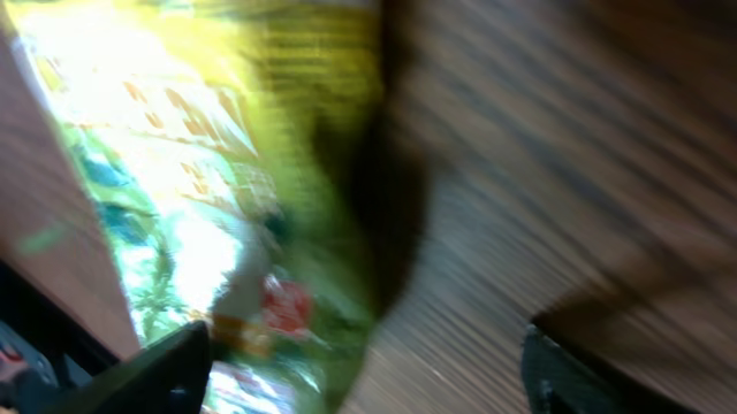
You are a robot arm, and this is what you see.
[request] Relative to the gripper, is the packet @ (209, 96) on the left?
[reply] Yes
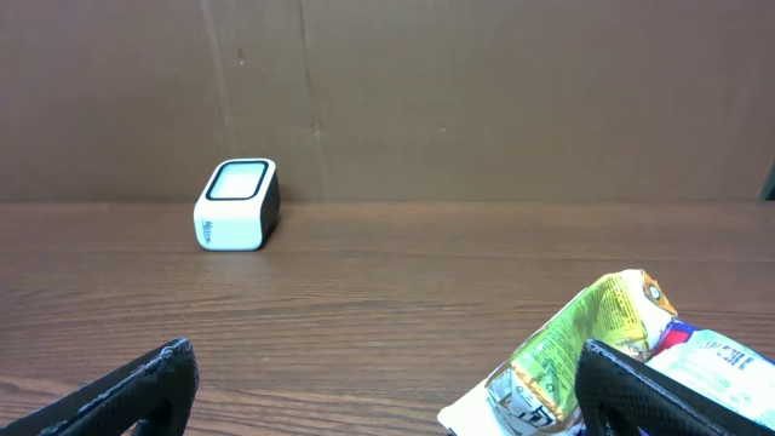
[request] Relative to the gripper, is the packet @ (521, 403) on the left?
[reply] No
